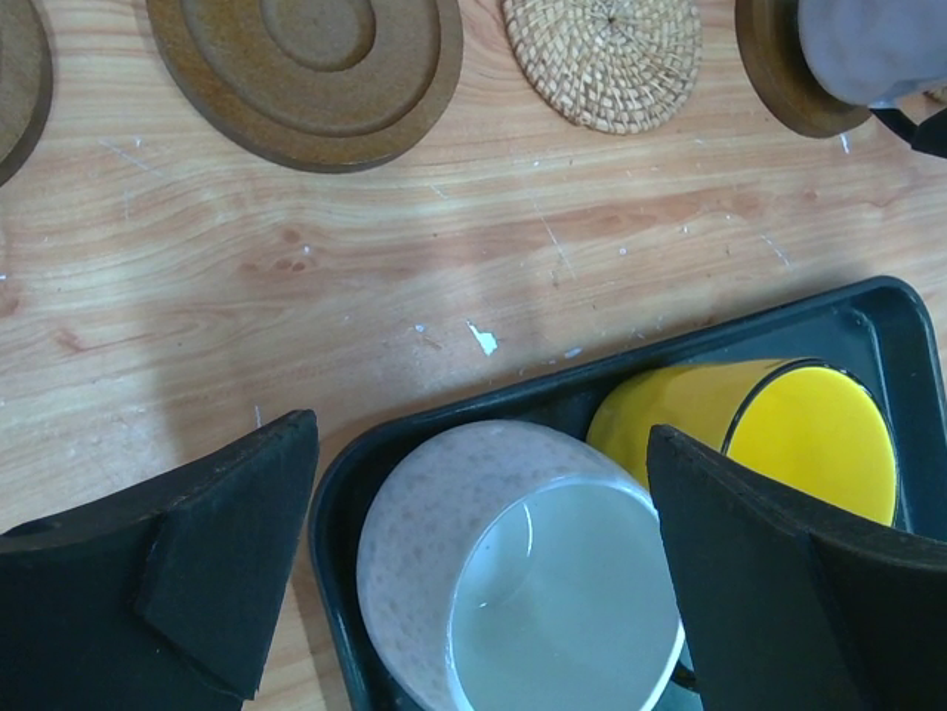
Operator: left or right to line up w/ the woven tan coaster at 613,62?
Robot: right
Operator: how far sideways is the off-white cup at 514,578 from the tool tip
I need it in meters.
Robot: right 0.013
Operator: Is the fingertip distance to the black tray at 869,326 shorter than 0.6 m?
Robot: Yes
